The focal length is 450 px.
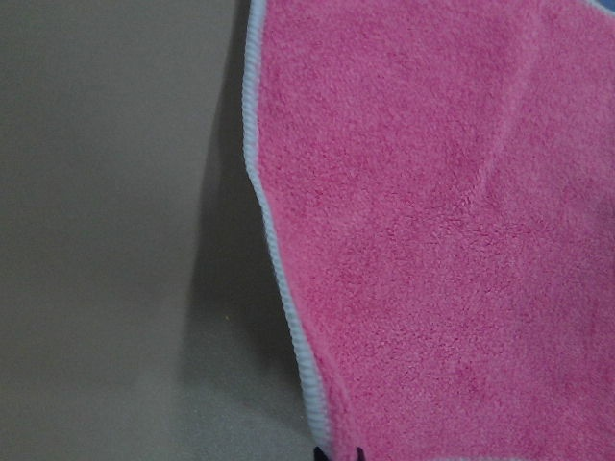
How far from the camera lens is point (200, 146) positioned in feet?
0.547

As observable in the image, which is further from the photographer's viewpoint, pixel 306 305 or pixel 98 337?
pixel 306 305

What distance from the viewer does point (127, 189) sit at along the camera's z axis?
159mm

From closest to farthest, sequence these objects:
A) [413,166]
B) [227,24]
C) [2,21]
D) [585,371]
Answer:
1. [2,21]
2. [227,24]
3. [413,166]
4. [585,371]

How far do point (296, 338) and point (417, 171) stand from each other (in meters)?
0.091

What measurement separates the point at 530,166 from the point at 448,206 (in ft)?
0.178

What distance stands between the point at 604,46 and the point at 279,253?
0.209 m

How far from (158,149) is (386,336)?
12.4cm

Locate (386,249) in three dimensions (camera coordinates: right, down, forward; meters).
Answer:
(0.035, 0.007, 0.196)

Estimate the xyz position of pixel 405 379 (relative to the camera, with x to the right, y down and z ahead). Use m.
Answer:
(0.045, 0.067, 0.204)

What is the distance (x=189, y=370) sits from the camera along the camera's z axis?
6.77 inches

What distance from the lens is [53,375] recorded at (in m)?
0.156

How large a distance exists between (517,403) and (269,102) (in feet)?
0.635

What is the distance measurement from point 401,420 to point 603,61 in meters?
0.213

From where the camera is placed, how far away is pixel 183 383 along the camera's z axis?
17.2 centimetres

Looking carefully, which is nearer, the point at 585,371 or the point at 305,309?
the point at 305,309

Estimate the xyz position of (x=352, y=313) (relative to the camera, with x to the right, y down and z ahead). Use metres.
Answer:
(0.019, 0.035, 0.192)

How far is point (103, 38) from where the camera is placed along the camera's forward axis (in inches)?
6.02

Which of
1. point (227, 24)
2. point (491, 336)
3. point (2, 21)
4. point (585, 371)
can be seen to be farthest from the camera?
point (585, 371)

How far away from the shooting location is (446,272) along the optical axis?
8.18 inches

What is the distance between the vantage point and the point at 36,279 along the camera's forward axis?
15.1 cm

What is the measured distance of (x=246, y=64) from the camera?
0.169m

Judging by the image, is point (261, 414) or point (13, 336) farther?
point (261, 414)
